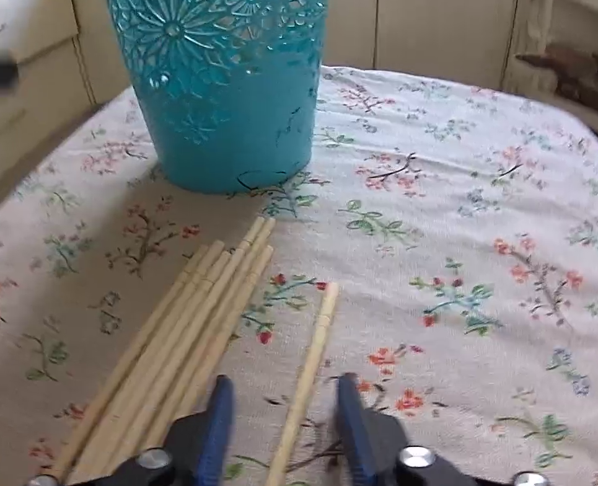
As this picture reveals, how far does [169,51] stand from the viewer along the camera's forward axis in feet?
0.493

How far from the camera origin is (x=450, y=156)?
24.4 cm

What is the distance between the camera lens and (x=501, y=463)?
0.321 ft

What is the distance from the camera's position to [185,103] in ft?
0.564

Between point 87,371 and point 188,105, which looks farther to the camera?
point 188,105

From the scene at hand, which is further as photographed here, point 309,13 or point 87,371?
point 309,13

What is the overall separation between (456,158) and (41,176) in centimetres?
30.1

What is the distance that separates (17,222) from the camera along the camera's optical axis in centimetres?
20.2

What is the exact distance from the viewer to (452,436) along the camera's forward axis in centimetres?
10.8

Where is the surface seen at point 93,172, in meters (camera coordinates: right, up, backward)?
(-0.143, 0.054, -0.238)

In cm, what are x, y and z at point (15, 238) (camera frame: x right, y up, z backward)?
(-17.5, 0.9, -19.0)

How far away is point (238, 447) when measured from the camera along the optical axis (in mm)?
108

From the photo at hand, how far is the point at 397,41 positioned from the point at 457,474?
3.518 feet

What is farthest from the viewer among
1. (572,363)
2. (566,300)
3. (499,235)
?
(499,235)

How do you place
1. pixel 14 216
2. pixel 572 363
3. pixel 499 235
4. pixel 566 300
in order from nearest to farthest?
pixel 572 363 → pixel 566 300 → pixel 499 235 → pixel 14 216

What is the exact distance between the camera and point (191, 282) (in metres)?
0.159

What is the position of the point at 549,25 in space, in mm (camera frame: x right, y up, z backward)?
(523, 482, -578)

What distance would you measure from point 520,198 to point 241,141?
0.170m

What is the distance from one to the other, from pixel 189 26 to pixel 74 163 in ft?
0.542

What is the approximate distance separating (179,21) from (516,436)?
8.19 inches

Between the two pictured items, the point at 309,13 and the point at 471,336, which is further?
the point at 309,13

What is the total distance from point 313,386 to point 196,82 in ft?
0.461

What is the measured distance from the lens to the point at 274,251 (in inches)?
6.94
